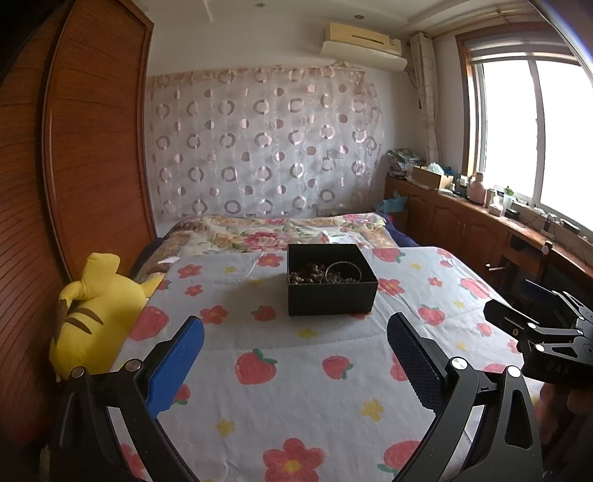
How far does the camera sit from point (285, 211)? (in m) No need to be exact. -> 2.2 m.
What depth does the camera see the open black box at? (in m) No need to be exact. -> 0.3 m.
